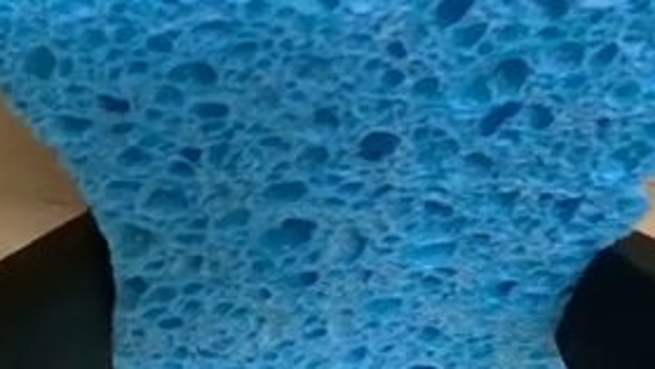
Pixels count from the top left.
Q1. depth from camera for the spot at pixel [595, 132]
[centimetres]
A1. About 8 centimetres from the camera.

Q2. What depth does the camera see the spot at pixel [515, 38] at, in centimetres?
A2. 8 centimetres, roughly.

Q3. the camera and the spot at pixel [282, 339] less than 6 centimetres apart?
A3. no

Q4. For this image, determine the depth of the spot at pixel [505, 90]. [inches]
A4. About 3 inches from the camera.

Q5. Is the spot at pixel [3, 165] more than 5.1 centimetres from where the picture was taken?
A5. yes

